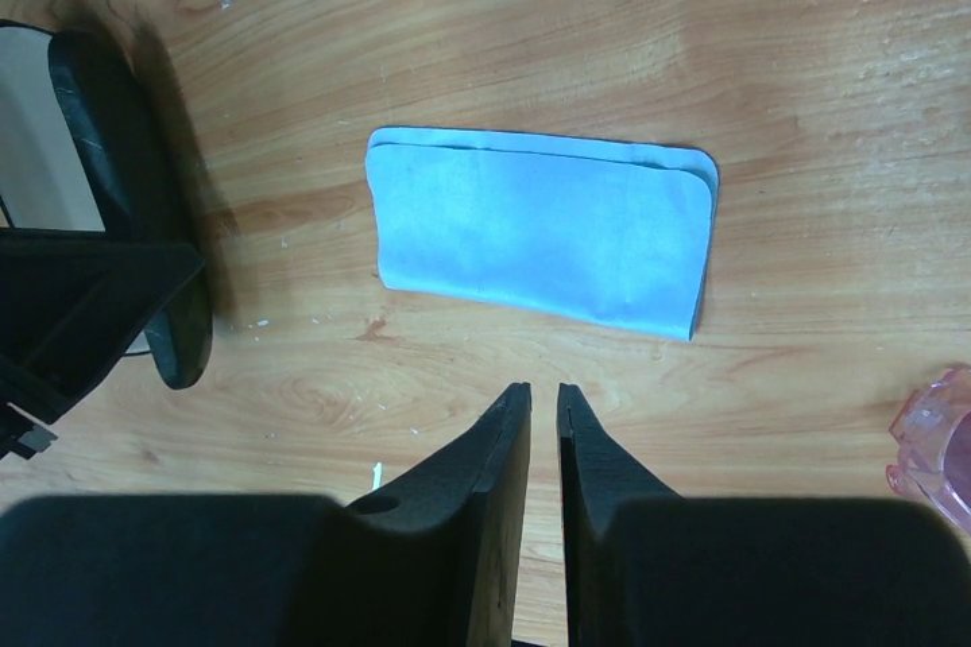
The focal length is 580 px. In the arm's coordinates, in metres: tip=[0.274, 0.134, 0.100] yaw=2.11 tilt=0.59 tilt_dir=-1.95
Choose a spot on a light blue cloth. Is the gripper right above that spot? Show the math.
Light blue cloth: pixel (545, 223)
Where the gripper would land: (632, 293)
Error right in the image ~ -0.036 m
Error up in the image ~ 0.022 m
Image right, in the arm's axes = (cos(yaw), sin(yaw)) = (cos(2.11), sin(2.11)) = (-0.513, 0.858)
Image up, in the arm's axes = (-sin(yaw), cos(yaw)) = (-0.858, -0.513)
Move = error right * image right + error up * image up = -0.036 * (-0.513, 0.858) + 0.022 * (-0.858, -0.513) = (0.000, -0.042) m
Target = tip + move = (0.274, 0.134) + (0.000, -0.042) = (0.274, 0.092) m
Length of the move = sqrt(0.000**2 + (-0.042)**2) = 0.042 m
Lined up (within 0.02 m)? 0.042 >= 0.02, so no
